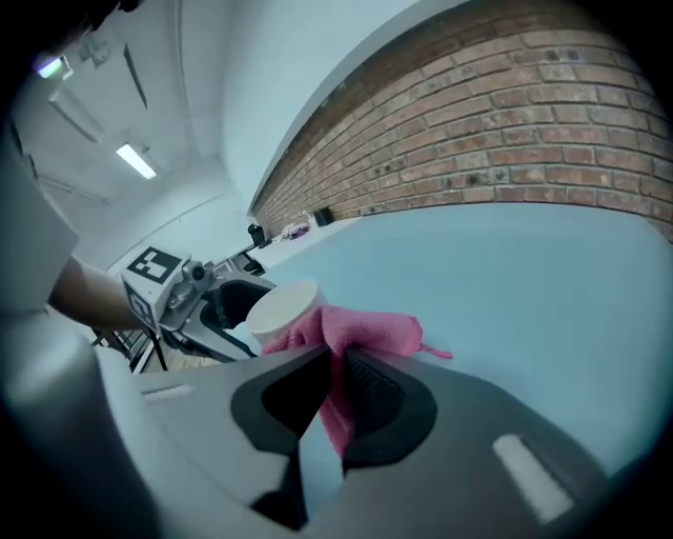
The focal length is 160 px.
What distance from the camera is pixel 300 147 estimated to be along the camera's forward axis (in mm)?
876

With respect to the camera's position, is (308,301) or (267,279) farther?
(267,279)

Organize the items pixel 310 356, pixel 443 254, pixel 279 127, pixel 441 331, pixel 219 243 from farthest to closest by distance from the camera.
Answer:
pixel 219 243, pixel 279 127, pixel 443 254, pixel 441 331, pixel 310 356

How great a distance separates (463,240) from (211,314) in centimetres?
44.2

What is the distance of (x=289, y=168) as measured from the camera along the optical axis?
1.097 meters

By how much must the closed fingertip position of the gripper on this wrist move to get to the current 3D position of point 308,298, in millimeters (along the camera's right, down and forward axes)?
(-20, -28, 28)

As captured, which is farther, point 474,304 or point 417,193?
point 417,193

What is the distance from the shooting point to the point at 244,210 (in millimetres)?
2739

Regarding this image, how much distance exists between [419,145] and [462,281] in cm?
52.0

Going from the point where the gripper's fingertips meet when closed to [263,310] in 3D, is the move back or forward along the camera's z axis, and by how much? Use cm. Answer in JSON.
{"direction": "forward", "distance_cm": 3.3}

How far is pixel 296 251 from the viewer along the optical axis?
2.336 feet

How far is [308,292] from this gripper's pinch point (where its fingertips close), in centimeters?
5.1

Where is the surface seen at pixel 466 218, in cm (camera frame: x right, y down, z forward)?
(33.6, -13.5, 35.0)

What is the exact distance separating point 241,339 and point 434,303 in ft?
1.051

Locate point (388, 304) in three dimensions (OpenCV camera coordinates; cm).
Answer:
(6.6, 4.8, 20.9)

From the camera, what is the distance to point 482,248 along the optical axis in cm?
22.6

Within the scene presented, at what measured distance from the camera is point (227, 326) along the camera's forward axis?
20.6 centimetres

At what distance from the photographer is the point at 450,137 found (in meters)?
0.348

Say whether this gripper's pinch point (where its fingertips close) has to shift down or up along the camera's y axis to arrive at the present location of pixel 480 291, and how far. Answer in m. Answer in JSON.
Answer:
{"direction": "up", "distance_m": 0.026}

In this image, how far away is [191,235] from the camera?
2.504 meters

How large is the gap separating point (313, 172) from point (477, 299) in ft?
3.511

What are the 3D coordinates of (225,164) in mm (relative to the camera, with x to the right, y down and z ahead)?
(-2073, -1893, 2224)

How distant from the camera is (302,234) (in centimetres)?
104.7

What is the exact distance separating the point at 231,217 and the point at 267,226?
43.68 inches

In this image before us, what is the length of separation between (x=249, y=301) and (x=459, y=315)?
26.0 centimetres

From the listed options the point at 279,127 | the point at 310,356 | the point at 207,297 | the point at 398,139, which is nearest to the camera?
the point at 310,356

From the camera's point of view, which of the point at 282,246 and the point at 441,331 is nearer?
the point at 441,331
